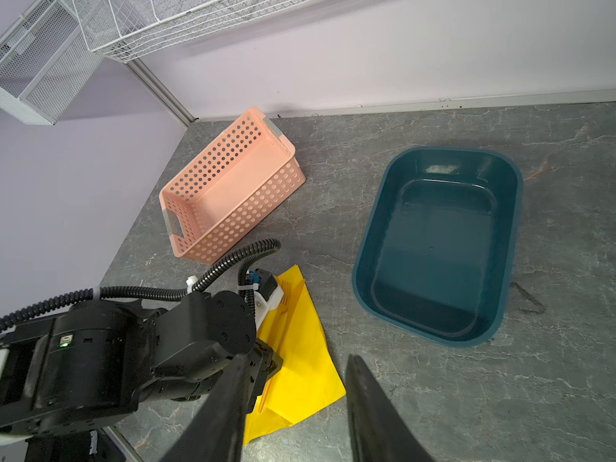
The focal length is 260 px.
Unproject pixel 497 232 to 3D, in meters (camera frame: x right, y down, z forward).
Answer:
(0.251, 0.001, 0.359)

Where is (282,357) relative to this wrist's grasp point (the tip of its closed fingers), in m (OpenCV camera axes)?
(-0.036, 0.138, 0.317)

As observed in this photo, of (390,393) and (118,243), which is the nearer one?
(390,393)

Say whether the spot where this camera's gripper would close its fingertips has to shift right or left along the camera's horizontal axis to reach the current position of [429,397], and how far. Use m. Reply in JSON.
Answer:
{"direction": "right", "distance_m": 0.152}

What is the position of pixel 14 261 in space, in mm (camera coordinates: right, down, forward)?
(-665, 64, 556)

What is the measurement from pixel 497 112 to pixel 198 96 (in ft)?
2.435

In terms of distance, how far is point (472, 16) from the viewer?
376 mm

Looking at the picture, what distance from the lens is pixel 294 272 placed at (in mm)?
464

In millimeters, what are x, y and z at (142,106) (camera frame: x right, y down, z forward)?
(-497, -351, 739)

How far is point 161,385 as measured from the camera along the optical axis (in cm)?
22.1

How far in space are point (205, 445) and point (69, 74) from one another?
0.700m

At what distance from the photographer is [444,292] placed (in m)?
0.363

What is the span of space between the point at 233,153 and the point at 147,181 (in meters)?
0.352

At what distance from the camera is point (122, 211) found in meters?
0.727

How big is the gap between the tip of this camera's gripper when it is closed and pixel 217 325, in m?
0.137

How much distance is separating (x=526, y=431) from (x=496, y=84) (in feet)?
1.527

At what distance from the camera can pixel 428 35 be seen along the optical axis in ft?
1.363

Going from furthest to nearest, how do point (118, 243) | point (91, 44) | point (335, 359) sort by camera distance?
point (118, 243) > point (91, 44) > point (335, 359)

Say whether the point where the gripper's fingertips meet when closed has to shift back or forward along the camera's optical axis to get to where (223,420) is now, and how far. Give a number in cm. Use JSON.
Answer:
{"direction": "back", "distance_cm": 3.0}

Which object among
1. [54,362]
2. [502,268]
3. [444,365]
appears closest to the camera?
[54,362]

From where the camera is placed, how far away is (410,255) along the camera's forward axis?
399 mm

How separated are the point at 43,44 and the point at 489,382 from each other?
99.2 centimetres

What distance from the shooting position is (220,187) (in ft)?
2.074

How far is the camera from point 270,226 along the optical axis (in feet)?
1.736

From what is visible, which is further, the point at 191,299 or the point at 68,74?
the point at 68,74

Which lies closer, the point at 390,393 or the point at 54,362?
the point at 54,362
